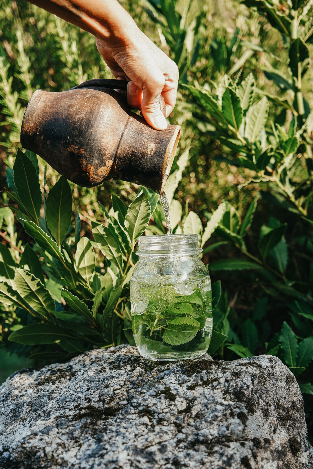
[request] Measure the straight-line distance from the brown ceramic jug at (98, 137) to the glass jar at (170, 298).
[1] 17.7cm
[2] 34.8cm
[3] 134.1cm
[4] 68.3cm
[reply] 1
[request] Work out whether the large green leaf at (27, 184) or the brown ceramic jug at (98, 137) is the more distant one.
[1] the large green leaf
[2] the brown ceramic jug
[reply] 1
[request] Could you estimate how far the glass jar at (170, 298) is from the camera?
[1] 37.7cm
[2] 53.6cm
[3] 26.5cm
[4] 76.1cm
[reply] 1
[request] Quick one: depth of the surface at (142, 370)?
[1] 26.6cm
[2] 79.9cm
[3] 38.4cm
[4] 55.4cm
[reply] 3
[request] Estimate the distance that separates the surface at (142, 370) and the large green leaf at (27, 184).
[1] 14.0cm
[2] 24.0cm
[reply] 2
